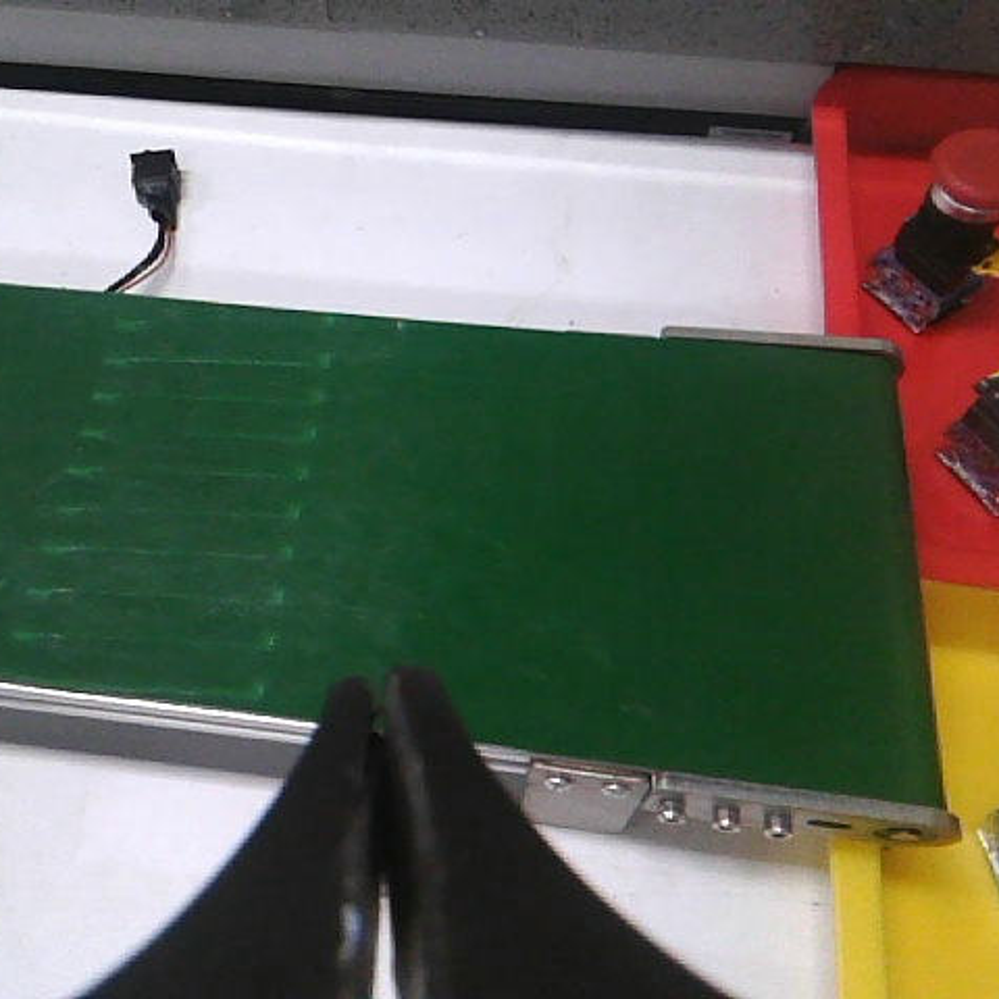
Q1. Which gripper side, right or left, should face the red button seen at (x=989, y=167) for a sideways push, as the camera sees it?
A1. right

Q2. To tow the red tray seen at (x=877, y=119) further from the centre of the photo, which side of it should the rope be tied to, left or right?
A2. right

